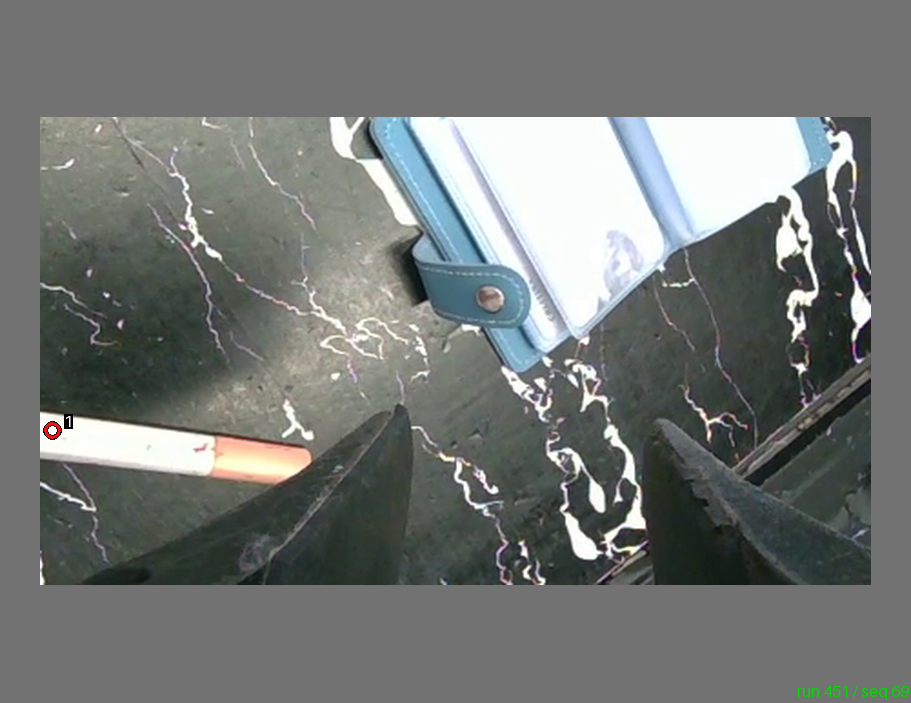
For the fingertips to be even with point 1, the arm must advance 4 centimeters.
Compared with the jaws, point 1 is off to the left.
